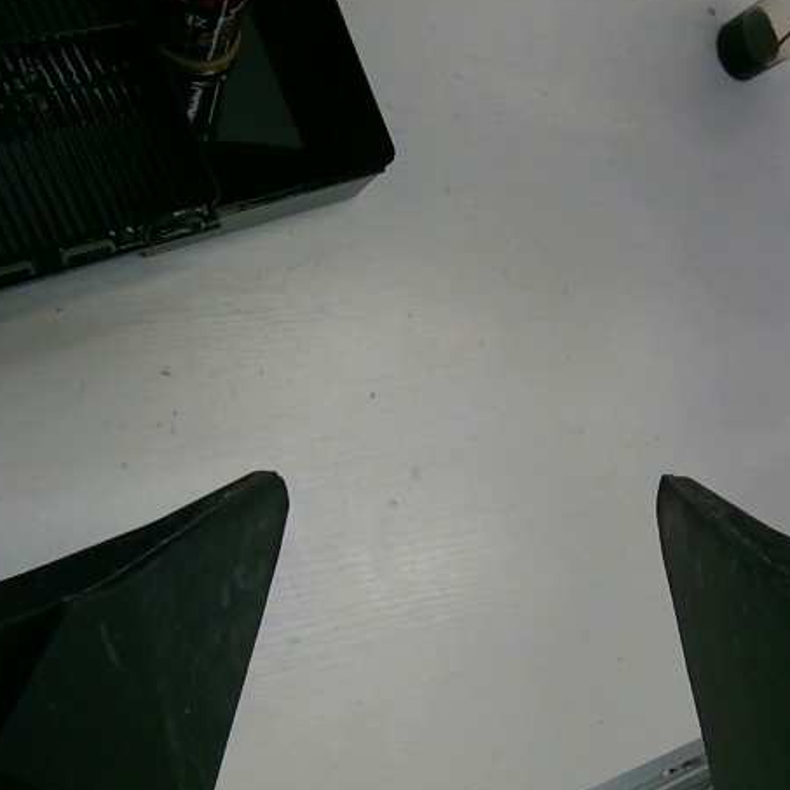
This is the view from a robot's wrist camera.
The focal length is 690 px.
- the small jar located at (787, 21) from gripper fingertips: 42.4 centimeters.
